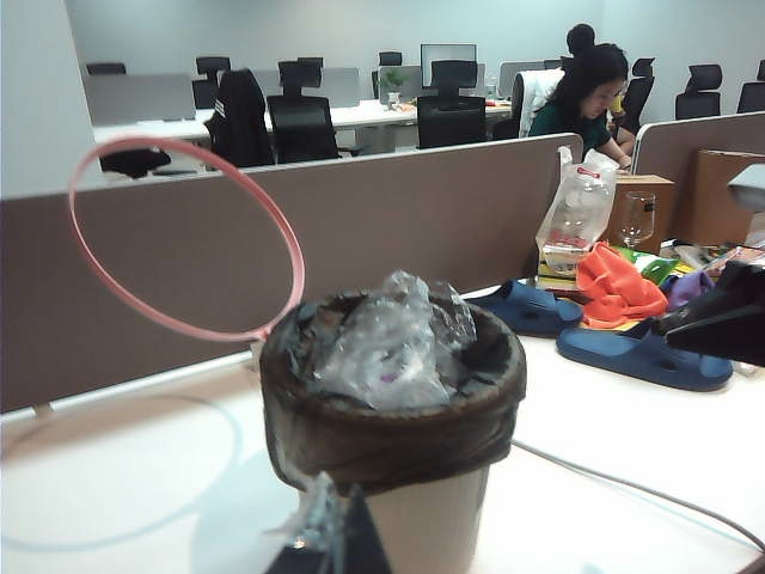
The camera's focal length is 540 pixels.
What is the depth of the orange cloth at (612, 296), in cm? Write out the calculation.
Real size ≈ 15.1 cm
Edge pixels: (587, 324), (636, 270)
Apparent size = √((636 − 587)² + (324 − 270)²) = 73 px
Distance = focal length × real size ÷ apparent size = 540 × 15.1 ÷ 73 = 111.7 cm
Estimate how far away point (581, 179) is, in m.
1.156
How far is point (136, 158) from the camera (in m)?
4.433
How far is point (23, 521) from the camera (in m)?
0.653
